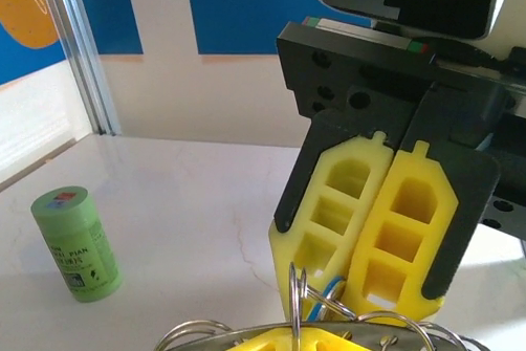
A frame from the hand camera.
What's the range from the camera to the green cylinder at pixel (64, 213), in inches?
14.0
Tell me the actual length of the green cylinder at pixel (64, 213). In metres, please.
0.113
